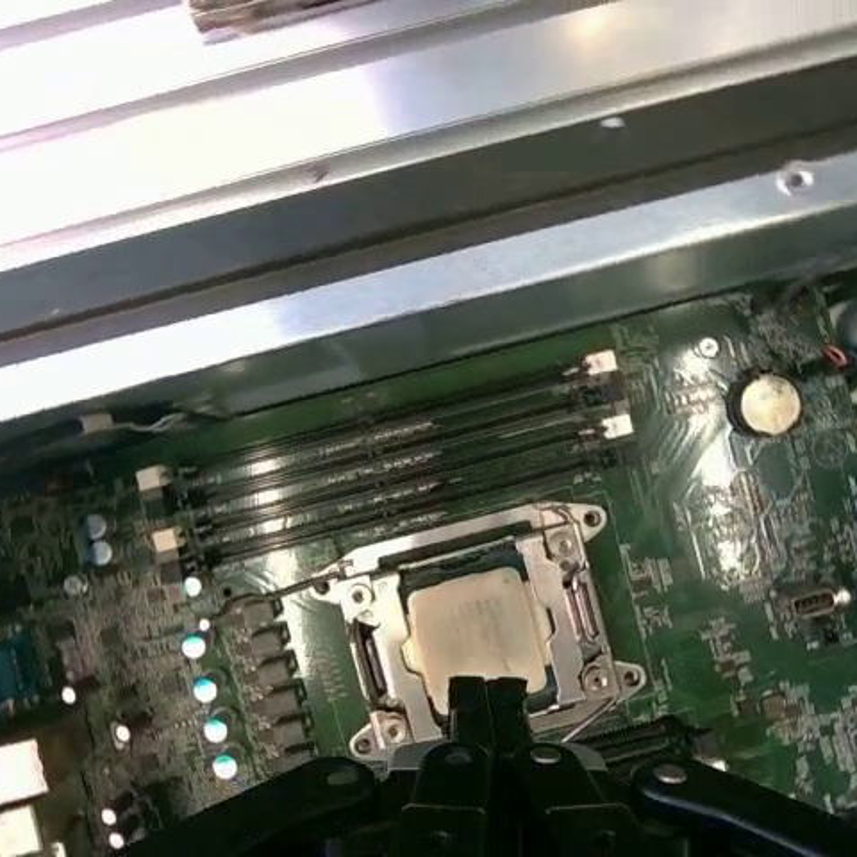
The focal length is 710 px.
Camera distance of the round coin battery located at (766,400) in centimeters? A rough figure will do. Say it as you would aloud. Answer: Twenty-three centimetres.
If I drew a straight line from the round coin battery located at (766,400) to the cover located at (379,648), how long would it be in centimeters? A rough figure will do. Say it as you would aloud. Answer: Fifteen centimetres.
